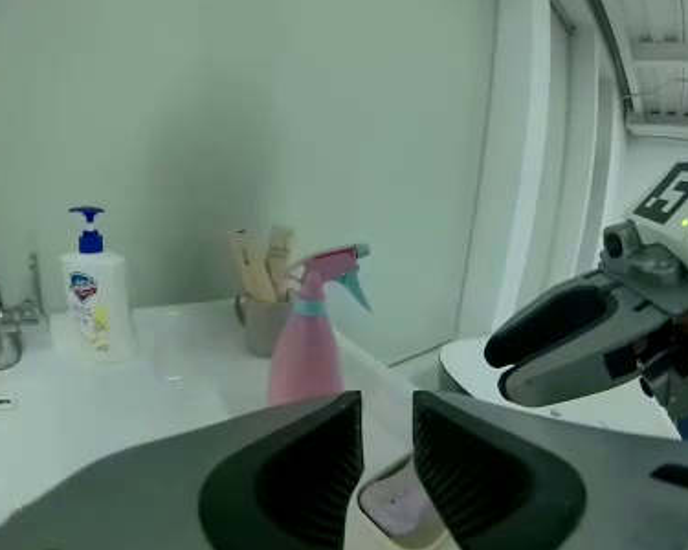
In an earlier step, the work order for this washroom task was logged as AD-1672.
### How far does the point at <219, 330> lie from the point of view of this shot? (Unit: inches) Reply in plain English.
Close to 18.3 inches.

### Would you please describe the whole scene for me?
The view looks over a white sink area against a pale wall, with a white pump bottle on the left and a pink spray bottle near a grey cup in the middle. The dark jaws of a gripper are at the bottom, and another gripper reaches in from the right.

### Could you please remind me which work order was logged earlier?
AD-1672

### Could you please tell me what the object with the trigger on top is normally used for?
Spraying liquid

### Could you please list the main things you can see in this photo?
I can see a pump bottle, a spray bottle, a cup holding light-coloured items, part of a faucet, a white sink and robot grippers.

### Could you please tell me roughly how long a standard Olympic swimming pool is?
50 metres

